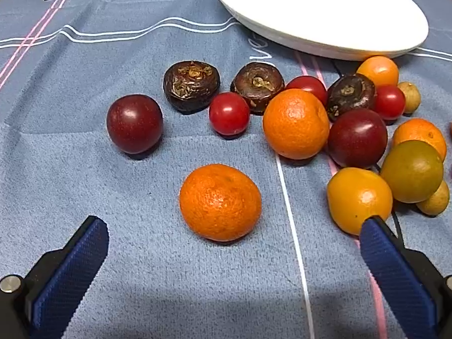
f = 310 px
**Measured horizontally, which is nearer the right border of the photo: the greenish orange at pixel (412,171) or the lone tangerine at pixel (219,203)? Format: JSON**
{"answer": "the greenish orange"}

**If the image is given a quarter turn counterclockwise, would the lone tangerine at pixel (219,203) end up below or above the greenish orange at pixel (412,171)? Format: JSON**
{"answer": "below"}

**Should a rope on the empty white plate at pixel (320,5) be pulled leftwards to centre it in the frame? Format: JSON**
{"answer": "yes"}

